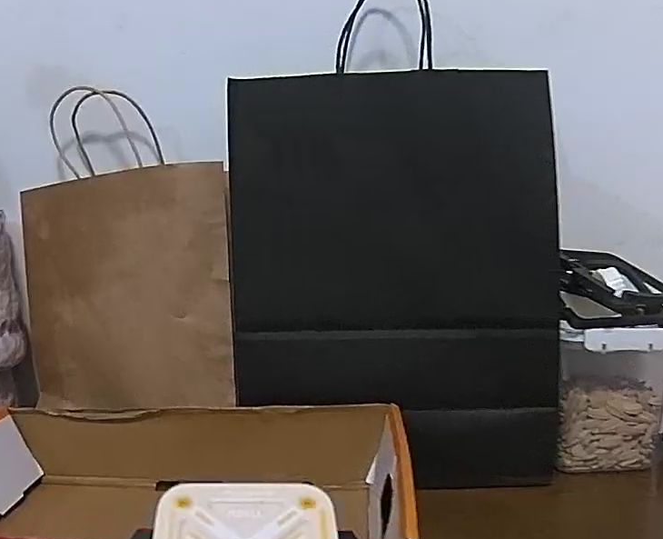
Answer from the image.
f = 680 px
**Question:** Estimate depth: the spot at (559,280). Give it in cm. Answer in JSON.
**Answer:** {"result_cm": 50.9}

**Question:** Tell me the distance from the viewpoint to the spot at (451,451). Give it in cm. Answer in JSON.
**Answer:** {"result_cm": 52.1}

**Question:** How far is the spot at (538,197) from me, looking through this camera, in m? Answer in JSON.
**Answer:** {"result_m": 0.506}

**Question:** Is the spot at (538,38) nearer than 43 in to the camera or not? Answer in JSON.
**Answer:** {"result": true}

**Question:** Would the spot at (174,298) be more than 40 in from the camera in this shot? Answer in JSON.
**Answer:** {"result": false}

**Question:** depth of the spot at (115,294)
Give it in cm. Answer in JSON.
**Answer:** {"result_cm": 57.7}

